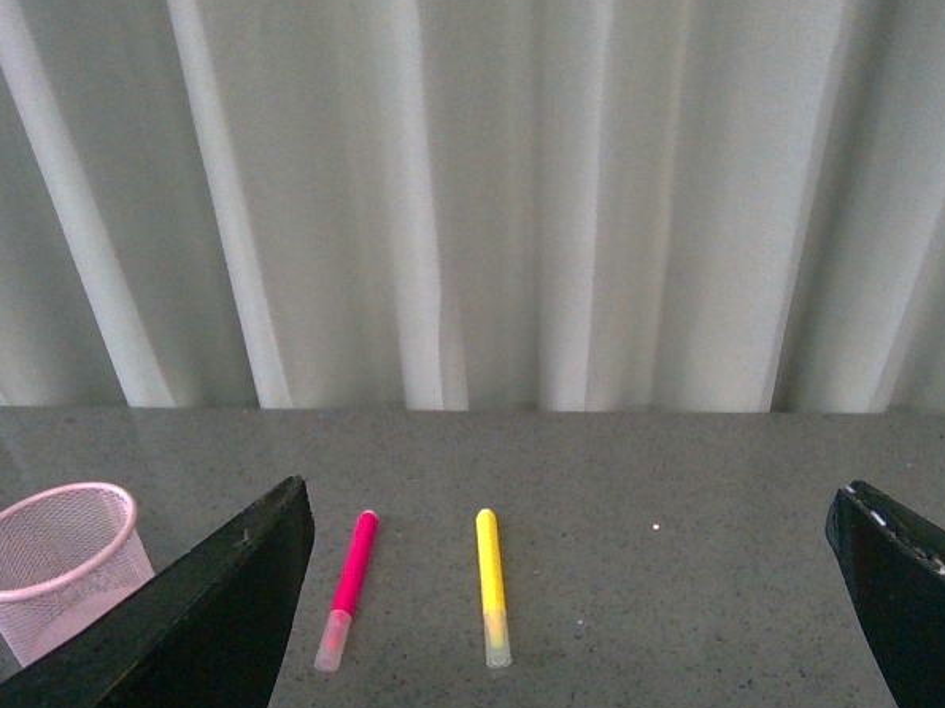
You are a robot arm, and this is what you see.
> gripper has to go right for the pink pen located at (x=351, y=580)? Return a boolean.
false
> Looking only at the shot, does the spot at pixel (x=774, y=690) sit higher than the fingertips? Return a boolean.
false
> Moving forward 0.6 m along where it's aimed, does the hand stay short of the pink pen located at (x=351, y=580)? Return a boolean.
false
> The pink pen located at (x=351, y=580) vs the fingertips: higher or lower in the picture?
lower
